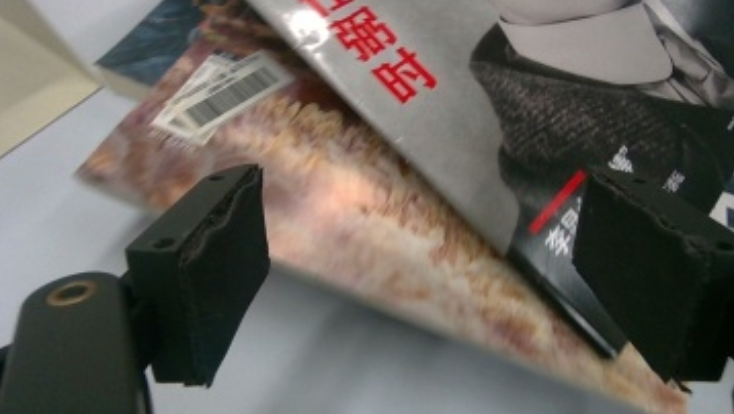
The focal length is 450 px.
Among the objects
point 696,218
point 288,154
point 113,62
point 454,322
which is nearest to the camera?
point 696,218

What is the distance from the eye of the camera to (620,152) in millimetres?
137

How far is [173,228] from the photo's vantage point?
0.075m

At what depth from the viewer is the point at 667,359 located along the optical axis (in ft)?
0.246

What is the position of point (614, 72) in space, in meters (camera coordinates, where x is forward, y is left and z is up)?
(0.146, -0.085, 0.046)

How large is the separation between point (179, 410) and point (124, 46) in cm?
13.4

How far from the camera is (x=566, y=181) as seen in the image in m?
0.134

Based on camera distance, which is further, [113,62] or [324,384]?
[113,62]

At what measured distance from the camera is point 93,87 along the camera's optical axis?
19.5 cm

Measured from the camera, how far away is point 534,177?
0.442 ft

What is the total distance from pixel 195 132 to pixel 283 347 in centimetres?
7.6

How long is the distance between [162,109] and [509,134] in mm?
114

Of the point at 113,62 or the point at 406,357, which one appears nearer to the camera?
the point at 406,357

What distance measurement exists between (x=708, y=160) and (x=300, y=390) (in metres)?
0.152

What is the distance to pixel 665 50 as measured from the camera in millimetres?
148

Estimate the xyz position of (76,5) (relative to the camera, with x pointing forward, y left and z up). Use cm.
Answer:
(22.0, 14.0, 9.8)

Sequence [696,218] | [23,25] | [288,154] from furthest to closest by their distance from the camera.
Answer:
[23,25] → [288,154] → [696,218]

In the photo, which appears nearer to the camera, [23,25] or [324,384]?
[324,384]

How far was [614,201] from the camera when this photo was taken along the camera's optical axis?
8.8cm

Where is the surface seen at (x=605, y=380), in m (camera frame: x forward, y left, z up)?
(0.118, -0.065, -0.047)

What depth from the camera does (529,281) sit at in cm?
12.8

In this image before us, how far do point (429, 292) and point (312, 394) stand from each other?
5.1 cm

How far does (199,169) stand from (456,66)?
0.088 meters
